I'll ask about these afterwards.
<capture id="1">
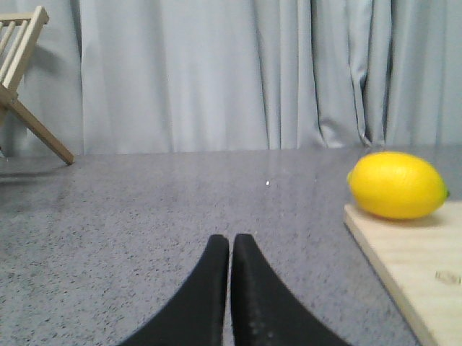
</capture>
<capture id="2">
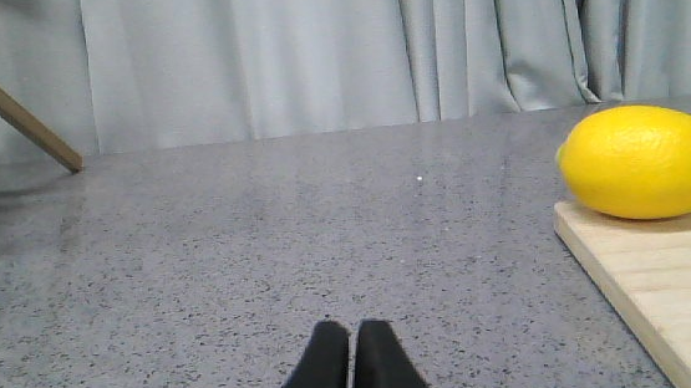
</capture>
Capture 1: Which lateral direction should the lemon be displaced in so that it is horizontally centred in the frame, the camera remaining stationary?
left

